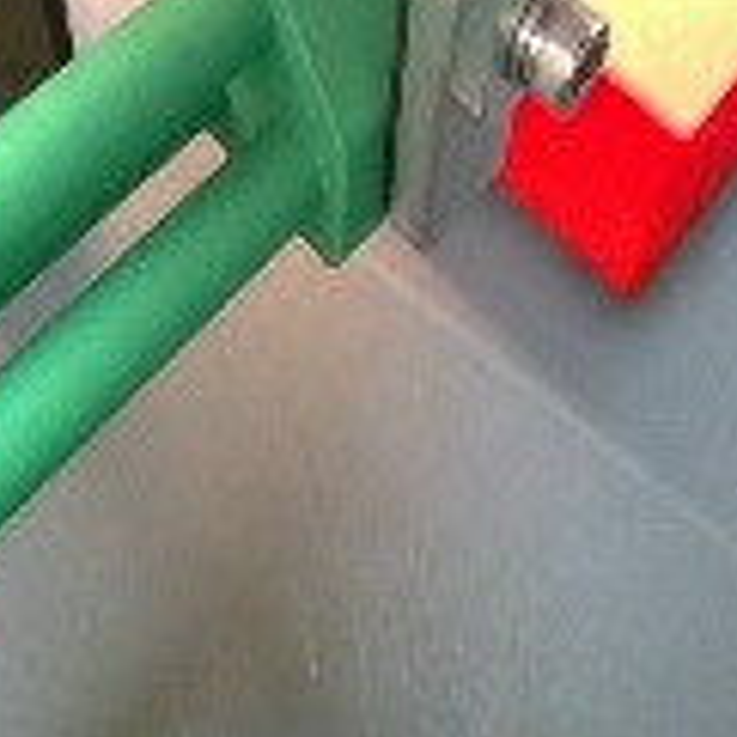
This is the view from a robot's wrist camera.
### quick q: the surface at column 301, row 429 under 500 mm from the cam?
yes

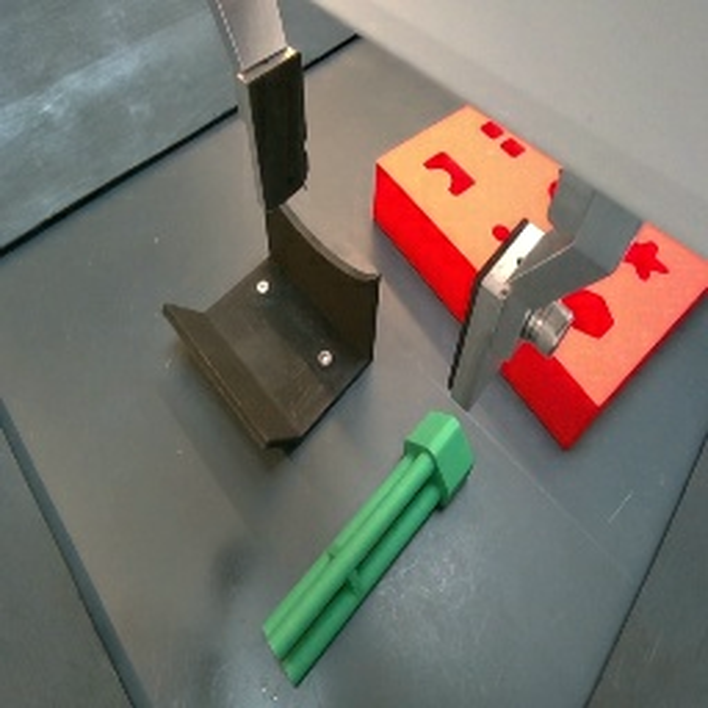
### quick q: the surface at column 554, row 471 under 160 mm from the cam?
no

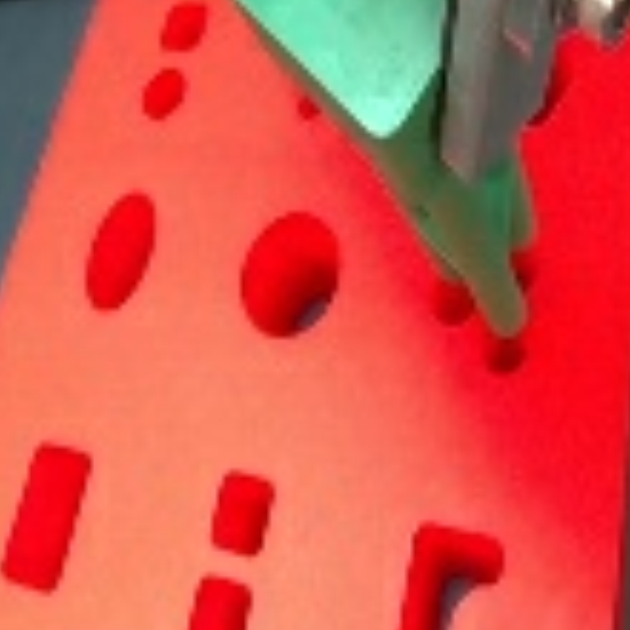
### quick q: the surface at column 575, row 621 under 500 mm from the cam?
yes

